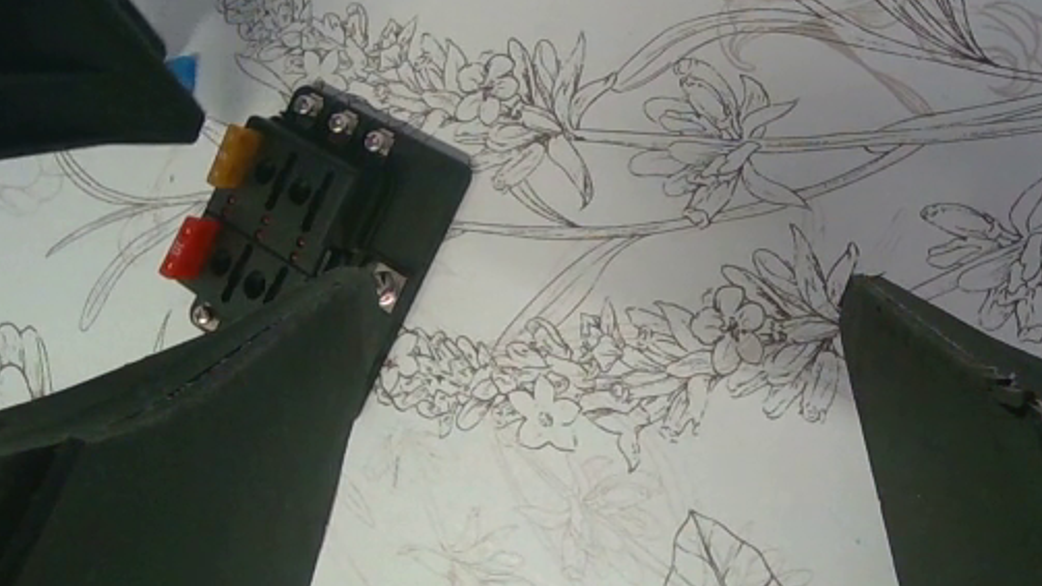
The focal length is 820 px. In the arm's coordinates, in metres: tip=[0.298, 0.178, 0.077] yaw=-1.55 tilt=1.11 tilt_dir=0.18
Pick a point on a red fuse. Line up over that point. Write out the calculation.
Red fuse: pixel (191, 245)
Where the gripper would land: (682, 314)
Gap right in the image ≈ -0.139 m
Gap up in the image ≈ 0.021 m
Image right, in the arm's axes = (cos(yaw), sin(yaw)) = (cos(-1.55), sin(-1.55)) = (0.021, -1.000)
Image up, in the arm's axes = (-sin(yaw), cos(yaw)) = (1.000, 0.021)
Move = gap right × image right + gap up × image up = -0.139 × (0.021, -1.000) + 0.021 × (1.000, 0.021) = (0.018, 0.139) m
New position = tip + move = (0.298, 0.178) + (0.018, 0.139) = (0.316, 0.317) m
Length of the move = √(0.018² + 0.139²) = 0.140 m
Lined up before the move (within 0.02 m)? 0.140 ≥ 0.02, so no
